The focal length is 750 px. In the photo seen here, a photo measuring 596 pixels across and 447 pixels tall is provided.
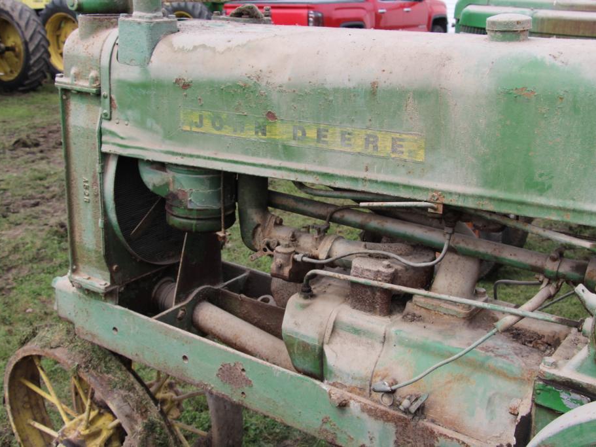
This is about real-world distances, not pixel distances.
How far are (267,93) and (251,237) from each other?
61cm

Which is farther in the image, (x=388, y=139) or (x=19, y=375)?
(x=19, y=375)

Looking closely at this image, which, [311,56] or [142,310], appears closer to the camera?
[311,56]

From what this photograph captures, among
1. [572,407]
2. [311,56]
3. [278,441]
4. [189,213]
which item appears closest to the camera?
[572,407]

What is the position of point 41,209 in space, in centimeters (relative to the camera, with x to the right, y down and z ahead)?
(-194, -10, 565)

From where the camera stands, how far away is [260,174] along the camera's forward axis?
2.25m

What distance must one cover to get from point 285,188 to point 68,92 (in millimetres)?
3574

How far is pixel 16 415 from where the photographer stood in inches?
117

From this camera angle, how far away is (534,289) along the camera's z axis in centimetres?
463

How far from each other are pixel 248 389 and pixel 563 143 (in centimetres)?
120

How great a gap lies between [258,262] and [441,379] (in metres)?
2.73

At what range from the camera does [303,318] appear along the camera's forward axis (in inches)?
92.0

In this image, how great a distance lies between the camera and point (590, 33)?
3549 millimetres

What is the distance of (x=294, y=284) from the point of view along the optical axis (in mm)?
2691

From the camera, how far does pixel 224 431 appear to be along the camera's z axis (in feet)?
9.91

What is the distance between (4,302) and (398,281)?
2.75 m

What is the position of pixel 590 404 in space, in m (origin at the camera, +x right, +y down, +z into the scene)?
(0.64, 0.40, 1.65)

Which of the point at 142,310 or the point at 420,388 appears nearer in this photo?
the point at 420,388

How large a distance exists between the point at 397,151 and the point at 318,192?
0.41 meters

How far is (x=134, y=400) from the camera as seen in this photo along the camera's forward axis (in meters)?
2.63

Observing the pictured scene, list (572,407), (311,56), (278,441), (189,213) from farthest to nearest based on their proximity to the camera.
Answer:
(278,441), (189,213), (311,56), (572,407)

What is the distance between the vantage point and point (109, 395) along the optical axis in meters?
2.63

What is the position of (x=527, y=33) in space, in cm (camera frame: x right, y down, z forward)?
(62, -51, 201)
